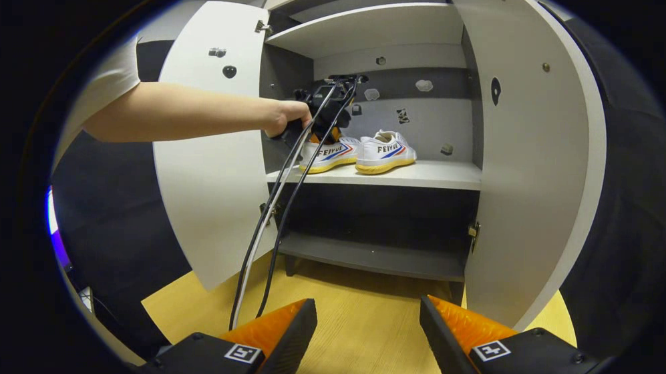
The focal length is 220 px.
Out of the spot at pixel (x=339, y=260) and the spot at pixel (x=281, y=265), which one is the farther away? The spot at pixel (x=281, y=265).
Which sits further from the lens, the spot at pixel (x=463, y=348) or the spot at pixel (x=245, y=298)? The spot at pixel (x=245, y=298).
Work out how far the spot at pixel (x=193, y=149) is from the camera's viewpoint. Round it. 0.33 m.
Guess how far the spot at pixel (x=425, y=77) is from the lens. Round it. 0.49 m.
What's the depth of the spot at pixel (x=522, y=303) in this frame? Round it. 0.09 m.
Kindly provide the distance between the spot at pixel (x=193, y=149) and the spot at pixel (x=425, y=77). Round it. 0.60 m.
